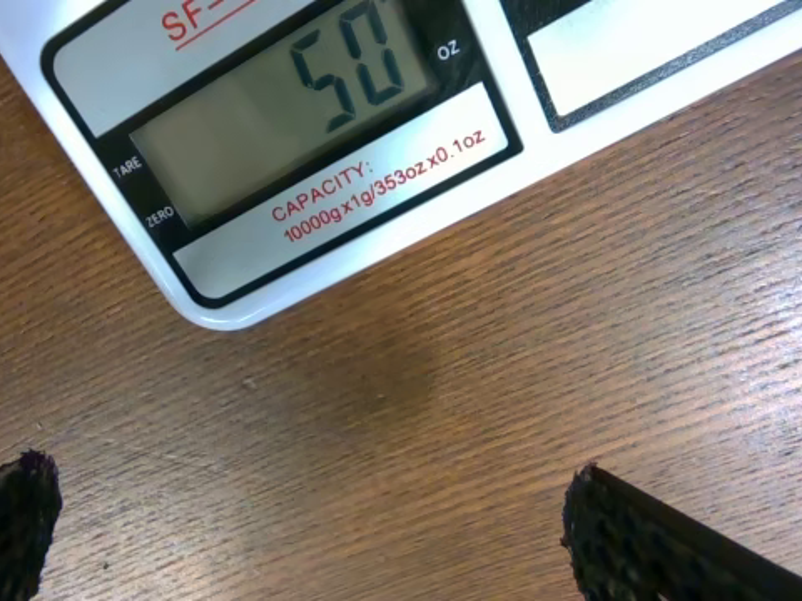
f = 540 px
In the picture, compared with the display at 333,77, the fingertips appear lower.
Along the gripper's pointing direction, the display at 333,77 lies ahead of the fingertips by 30 mm.
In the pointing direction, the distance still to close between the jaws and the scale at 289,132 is 29 mm.
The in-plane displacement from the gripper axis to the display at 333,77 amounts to 3 mm to the right and 66 mm up.
